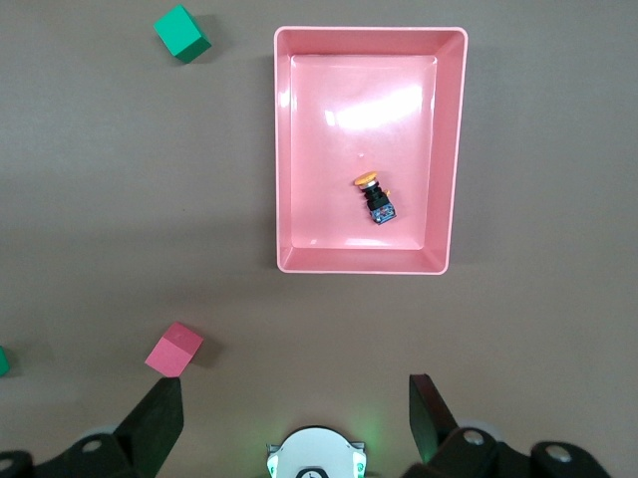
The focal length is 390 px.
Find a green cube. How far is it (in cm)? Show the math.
Pixel: (177, 29)
Opposite edges: (167, 45), (196, 24)
Size in the image = sqrt((196 - 167)^2 + (45 - 24)^2) = 36 px
True size ≈ 5.1 cm
Distance from the camera = focal length * true size / size in the image = 390 * 5.1 / 36 = 55.2 cm
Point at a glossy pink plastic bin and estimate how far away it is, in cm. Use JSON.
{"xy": [369, 99], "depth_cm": 58.1}
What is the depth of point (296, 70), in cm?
57.2
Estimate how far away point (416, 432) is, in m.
0.138
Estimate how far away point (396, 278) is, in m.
0.650
